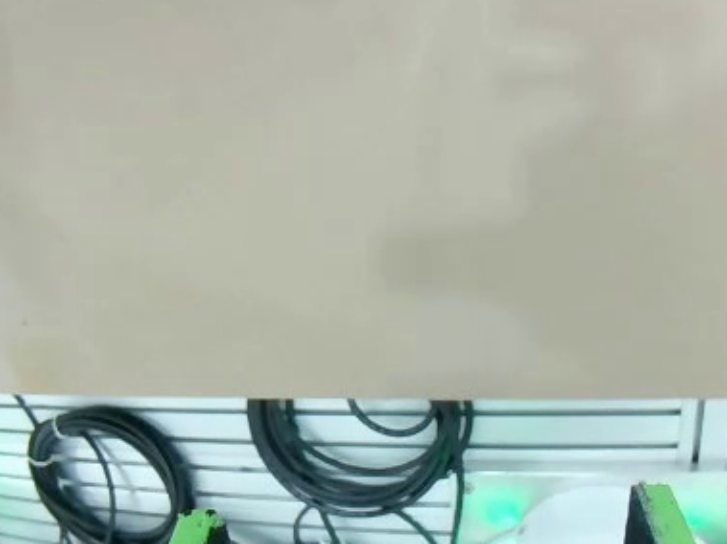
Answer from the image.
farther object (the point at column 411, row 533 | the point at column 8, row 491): the point at column 8, row 491
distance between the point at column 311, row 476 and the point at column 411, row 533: 10 centimeters
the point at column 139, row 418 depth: 60 centimeters
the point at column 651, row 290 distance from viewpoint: 31 centimeters
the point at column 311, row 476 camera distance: 56 centimeters
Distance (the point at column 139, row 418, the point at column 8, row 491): 24 centimeters
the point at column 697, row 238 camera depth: 30 centimeters
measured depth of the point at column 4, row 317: 41 centimeters
